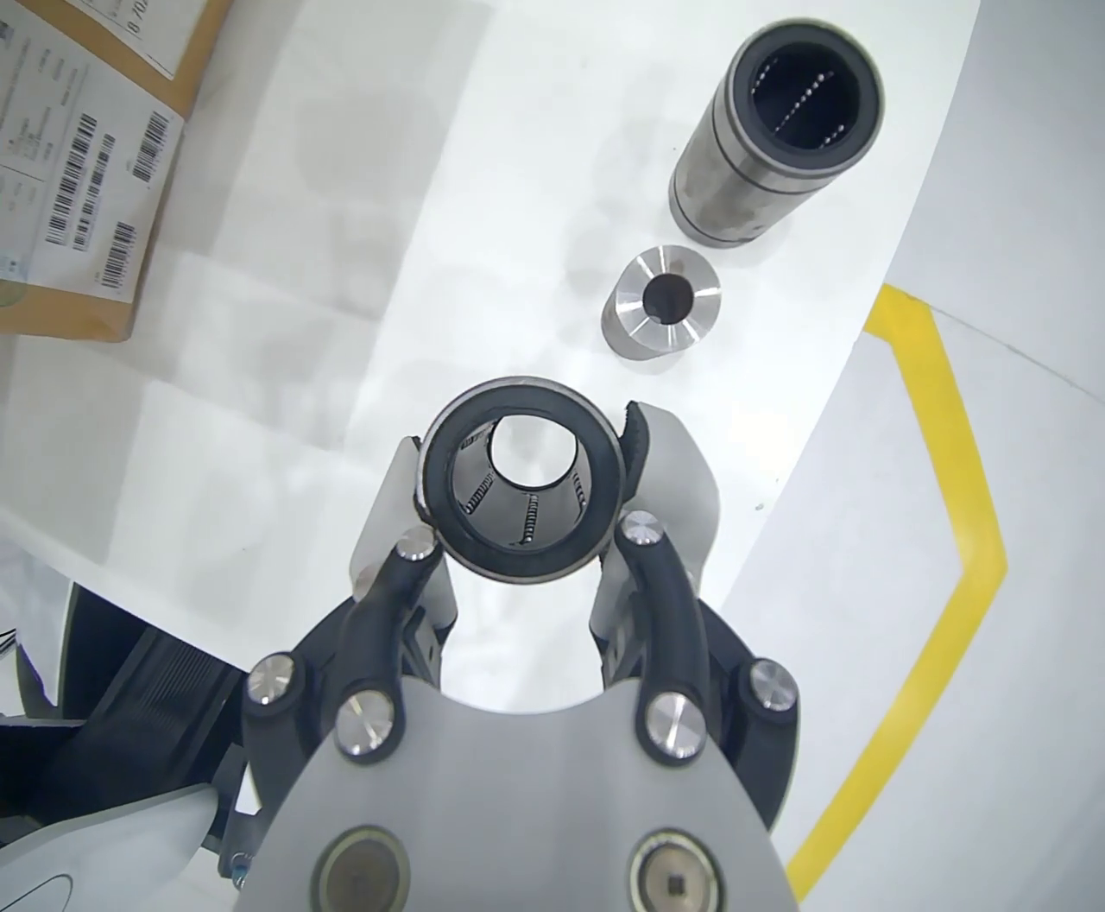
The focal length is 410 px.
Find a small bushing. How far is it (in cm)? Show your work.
Position in the image: (662, 300)
Endpoints: (616, 282), (710, 329)
Size in pixels = sqrt((710 - 616)^2 + (329 - 282)^2) = 105 px
True size: about 3.8 cm
Depth = focal length * true size / size in pixels = 410 * 3.8 / 105 = 14.8 cm
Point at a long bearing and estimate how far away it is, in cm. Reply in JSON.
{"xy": [761, 147], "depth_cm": 11.7}
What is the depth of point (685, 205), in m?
0.171
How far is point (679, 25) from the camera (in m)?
0.174
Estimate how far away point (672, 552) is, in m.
0.083
